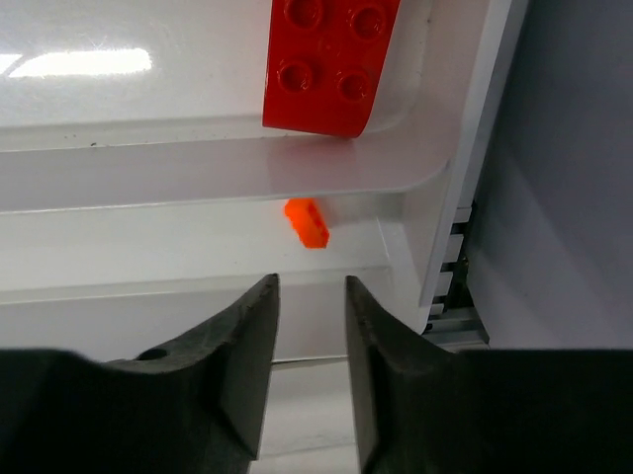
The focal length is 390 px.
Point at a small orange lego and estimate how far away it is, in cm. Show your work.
Pixel: (308, 222)
Edges: (293, 230), (322, 216)
Size in the image = sqrt((322 - 293)**2 + (230 - 216)**2) = 32 px
Real size ~ 1.3 cm
Depth = focal length * real size / size in the image = 390 * 1.3 / 32 = 15.8 cm
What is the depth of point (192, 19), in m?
0.11
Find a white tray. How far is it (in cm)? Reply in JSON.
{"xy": [199, 159], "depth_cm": 13.1}
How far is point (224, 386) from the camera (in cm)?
6.7
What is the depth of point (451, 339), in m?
0.24
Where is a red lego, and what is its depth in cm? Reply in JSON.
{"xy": [331, 64], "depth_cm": 10.3}
